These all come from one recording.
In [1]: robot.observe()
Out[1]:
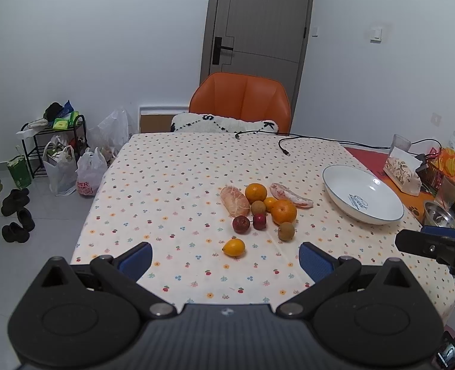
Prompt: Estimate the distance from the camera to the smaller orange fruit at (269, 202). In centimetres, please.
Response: 36.5

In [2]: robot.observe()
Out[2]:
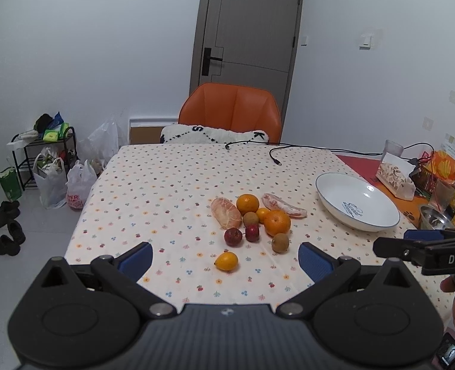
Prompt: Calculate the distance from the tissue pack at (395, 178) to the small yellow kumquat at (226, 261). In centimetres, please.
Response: 57.7

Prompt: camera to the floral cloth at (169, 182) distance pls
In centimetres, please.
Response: 44.0

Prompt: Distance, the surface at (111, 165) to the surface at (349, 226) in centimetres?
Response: 52.5

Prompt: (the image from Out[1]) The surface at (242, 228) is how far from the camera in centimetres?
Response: 31.7

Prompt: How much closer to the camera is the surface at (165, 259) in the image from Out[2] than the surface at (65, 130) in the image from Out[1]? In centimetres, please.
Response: 110.5

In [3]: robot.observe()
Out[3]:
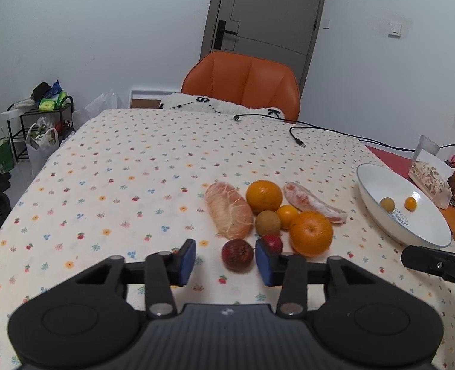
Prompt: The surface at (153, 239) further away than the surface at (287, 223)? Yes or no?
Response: no

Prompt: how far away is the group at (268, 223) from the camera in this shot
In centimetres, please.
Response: 19.8

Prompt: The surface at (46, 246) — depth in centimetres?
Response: 14.2

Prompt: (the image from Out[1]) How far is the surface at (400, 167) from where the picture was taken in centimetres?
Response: 53.1

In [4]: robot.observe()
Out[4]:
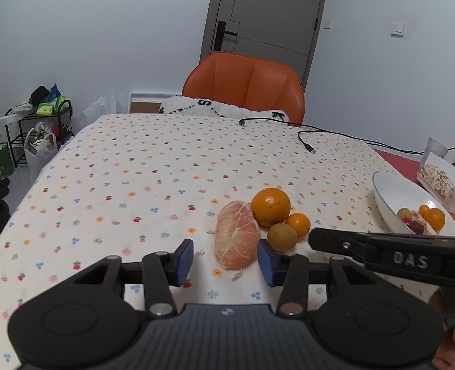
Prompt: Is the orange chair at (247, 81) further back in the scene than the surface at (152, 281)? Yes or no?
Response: yes

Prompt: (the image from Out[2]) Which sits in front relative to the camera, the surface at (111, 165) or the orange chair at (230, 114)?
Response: surface at (111, 165)

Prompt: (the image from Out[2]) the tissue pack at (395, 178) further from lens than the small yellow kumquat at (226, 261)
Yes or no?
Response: yes

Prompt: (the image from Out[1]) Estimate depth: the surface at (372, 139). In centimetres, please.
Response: 106.8

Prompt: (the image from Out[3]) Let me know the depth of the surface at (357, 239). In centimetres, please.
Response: 22.5

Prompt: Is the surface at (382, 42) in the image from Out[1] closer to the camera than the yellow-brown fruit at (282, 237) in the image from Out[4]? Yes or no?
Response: no

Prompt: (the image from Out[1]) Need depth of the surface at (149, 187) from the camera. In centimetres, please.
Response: 39.5

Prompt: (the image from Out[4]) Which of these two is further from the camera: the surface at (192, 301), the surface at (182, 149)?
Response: surface at (182, 149)

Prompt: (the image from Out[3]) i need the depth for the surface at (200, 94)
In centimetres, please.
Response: 83.1

